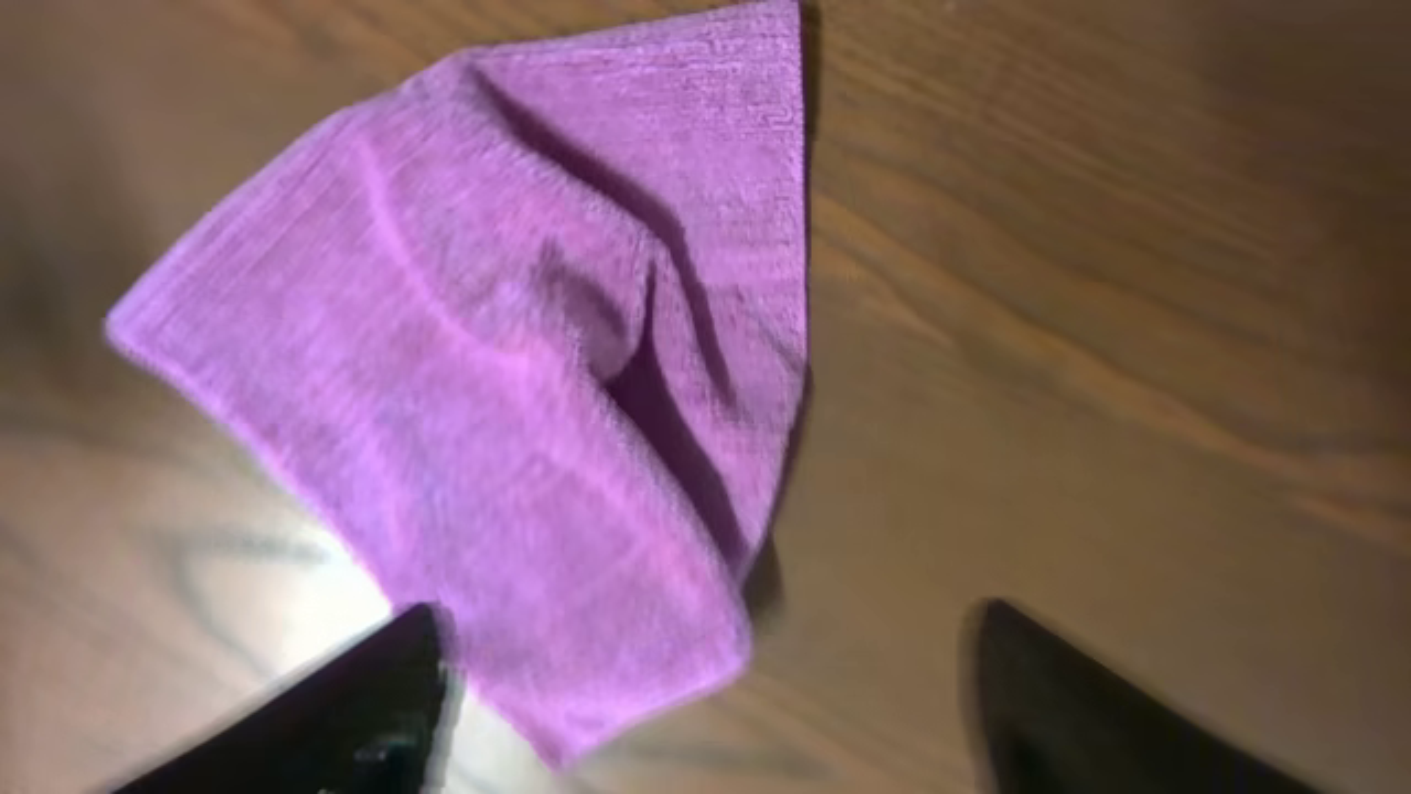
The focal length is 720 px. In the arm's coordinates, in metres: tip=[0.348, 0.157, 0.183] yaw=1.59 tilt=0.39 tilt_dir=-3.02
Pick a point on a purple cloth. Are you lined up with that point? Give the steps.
Purple cloth: at (477, 312)
Going straight down, the gripper lands at: (722, 465)
Offset right in the image ~ -0.098 m
Offset up in the image ~ 0.060 m
Image right, in the arm's axes = (cos(yaw), sin(yaw)) = (cos(1.59), sin(1.59)) = (-0.019, 1.000)
Image up, in the arm's axes = (-sin(yaw), cos(yaw)) = (-1.000, -0.019)
Move = offset right * image right + offset up * image up = -0.098 * (-0.019, 1.000) + 0.060 * (-1.000, -0.019) = (-0.058, -0.099) m
Goal = tip + move = (0.348, 0.157) + (-0.058, -0.099) = (0.290, 0.058) m
Distance to move = sqrt((-0.058)**2 + (-0.099)**2) = 0.115 m
Lined up (within 0.02 m)? 0.115 >= 0.02, so no
